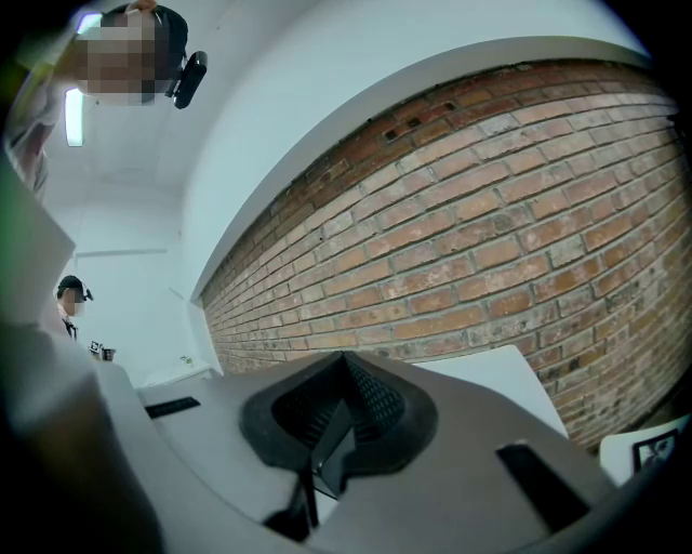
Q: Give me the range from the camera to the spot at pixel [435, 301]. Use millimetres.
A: 362 mm
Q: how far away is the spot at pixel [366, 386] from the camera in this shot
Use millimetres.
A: 80 mm
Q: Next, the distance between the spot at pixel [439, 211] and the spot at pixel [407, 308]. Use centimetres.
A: 25.2 cm
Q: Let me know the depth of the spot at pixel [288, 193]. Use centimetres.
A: 59.7 cm
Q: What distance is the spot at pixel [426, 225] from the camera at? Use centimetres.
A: 36.0 cm
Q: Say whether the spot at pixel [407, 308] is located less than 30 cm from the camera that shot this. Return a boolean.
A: false
